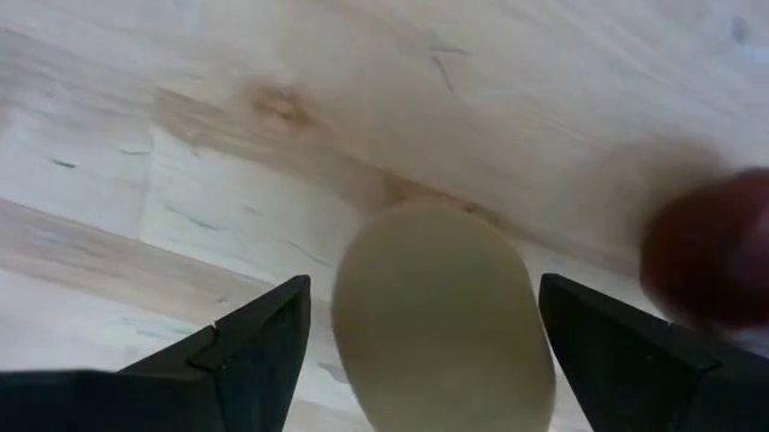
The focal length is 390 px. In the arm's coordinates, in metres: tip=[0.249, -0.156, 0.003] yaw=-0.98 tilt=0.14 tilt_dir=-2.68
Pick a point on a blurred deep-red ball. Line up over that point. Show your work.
Blurred deep-red ball: at (709, 245)
Where the gripper would land: (423, 288)
Gap right in the picture ≈ 0.069 m
Gap up in the picture ≈ 0.018 m
Picture right, in the arm's axes = (cos(yaw), sin(yaw)) = (cos(-0.98), sin(-0.98)) = (0.557, -0.830)
Picture up, in the arm's axes = (-sin(yaw), cos(yaw)) = (0.830, 0.557)
Move = gap right · picture right + gap up · picture up = 0.069 · (0.557, -0.830) + 0.018 · (0.830, 0.557) = (0.053, -0.047) m
Target = tip + move = (0.249, -0.156) + (0.053, -0.047) = (0.302, -0.203) m
Length of the move = √(0.053² + (-0.047)²) = 0.071 m
Lined up already (within 0.02 m)? 0.071 ≥ 0.02, so no
